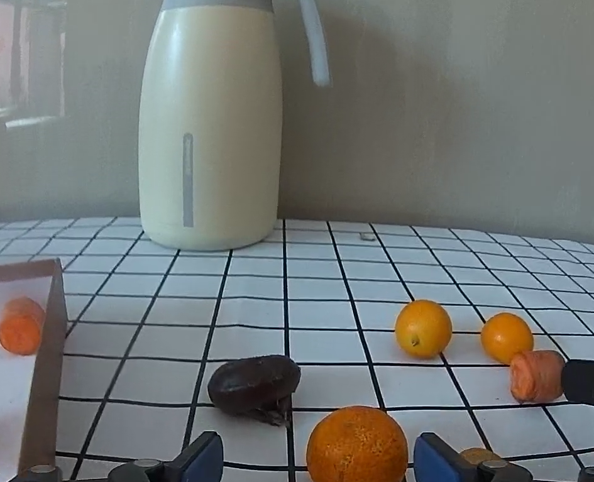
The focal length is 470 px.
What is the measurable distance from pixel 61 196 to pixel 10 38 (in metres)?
0.220

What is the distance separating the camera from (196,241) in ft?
1.320

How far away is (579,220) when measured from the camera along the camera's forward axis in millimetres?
547

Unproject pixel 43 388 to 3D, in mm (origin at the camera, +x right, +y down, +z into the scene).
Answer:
(-110, 58, 174)

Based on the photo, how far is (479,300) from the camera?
35.0 centimetres

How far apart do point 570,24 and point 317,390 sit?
541 mm

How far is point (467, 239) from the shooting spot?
0.494 metres

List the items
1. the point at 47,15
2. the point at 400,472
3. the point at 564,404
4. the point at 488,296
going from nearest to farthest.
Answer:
1. the point at 400,472
2. the point at 564,404
3. the point at 488,296
4. the point at 47,15

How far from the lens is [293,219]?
0.539m

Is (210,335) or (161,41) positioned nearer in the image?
(210,335)

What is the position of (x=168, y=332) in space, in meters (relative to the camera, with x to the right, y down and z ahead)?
(-0.080, 0.055, 0.281)

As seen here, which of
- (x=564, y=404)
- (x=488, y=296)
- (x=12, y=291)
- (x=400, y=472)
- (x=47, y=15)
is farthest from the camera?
(x=47, y=15)

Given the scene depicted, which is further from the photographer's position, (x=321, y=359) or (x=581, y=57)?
(x=581, y=57)

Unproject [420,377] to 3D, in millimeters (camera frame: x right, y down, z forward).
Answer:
(69, 75, 249)

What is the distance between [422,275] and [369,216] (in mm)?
165

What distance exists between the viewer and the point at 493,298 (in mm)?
354

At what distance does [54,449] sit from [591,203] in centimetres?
63.6

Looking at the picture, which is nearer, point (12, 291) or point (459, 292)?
point (12, 291)

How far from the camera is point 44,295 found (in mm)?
261

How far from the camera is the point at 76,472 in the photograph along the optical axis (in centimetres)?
16.7

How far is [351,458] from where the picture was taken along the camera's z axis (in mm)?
152

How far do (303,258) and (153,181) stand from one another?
5.85 inches

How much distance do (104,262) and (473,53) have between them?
446 mm
